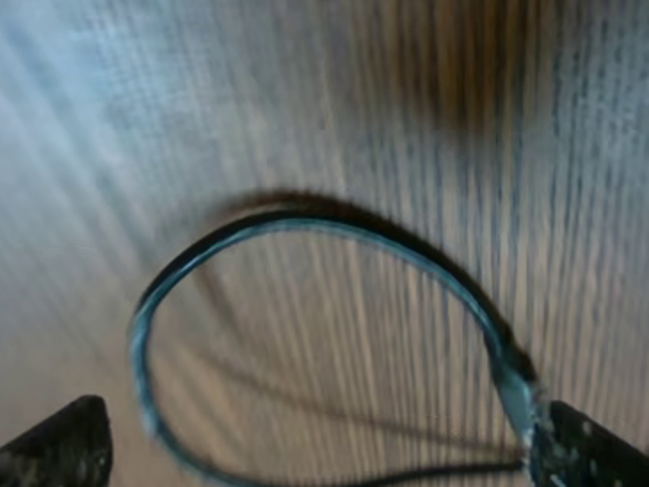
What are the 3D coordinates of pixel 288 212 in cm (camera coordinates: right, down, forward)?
(-0.8, -0.8, 13.8)

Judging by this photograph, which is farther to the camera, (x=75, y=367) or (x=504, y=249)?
(x=75, y=367)

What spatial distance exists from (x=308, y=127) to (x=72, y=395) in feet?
0.45

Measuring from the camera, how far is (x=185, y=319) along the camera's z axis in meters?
0.17

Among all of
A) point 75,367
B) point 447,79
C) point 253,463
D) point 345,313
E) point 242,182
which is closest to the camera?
point 447,79

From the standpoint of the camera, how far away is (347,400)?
7.08 inches

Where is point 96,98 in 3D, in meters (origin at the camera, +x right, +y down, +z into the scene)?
(-0.051, -0.032, 0.127)

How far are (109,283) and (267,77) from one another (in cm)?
8.1

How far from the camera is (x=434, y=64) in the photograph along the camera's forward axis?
111 millimetres

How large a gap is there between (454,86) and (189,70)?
5.4 centimetres

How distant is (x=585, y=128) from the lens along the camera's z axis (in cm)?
11.5

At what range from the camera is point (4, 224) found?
0.510 feet

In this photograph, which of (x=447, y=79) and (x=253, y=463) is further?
(x=253, y=463)

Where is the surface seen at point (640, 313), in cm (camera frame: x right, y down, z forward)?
(7.7, 1.7, 14.1)

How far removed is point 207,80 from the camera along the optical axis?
4.73 inches

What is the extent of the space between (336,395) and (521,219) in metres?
0.08

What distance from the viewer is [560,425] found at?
88 millimetres

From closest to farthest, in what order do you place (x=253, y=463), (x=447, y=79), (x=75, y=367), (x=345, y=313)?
1. (x=447, y=79)
2. (x=345, y=313)
3. (x=75, y=367)
4. (x=253, y=463)

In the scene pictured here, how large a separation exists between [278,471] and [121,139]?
13.6 centimetres

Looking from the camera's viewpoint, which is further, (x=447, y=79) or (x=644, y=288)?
(x=644, y=288)

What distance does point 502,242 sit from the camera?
13.5 cm

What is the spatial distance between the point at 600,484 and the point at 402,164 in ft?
0.24

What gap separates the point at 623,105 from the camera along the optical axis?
0.363 feet
